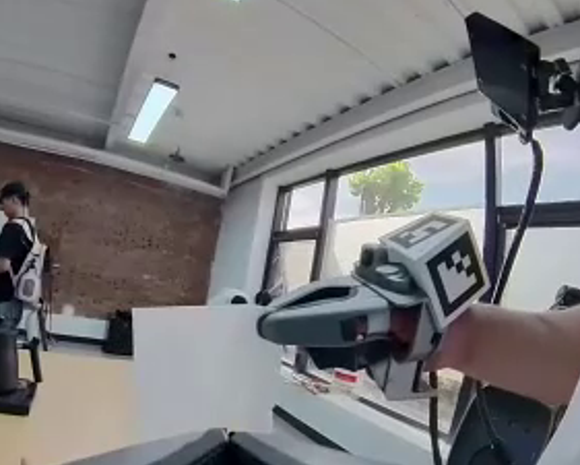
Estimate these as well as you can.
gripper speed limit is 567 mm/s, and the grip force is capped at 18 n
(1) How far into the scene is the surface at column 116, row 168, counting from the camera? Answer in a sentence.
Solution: The surface at column 116, row 168 sits 3.89 metres from the camera.
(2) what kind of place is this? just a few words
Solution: an indoor workspace with big windows
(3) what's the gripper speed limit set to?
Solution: the gripper speed limit is 567 mm/s.
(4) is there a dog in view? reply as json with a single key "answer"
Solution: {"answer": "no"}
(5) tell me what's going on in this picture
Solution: an arm with a grey handheld device and black-and-white square markers reaches across a room with a brick wall, large windows and a person standing off to the left.
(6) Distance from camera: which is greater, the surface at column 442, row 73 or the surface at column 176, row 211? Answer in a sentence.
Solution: Of the two, the surface at column 442, row 73 and the surface at column 176, row 211, the farther is the surface at column 176, row 211.
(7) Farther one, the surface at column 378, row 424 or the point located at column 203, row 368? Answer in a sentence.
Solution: Between the surface at column 378, row 424 and the point located at column 203, row 368, the greater distance from the camera belongs to the surface at column 378, row 424.
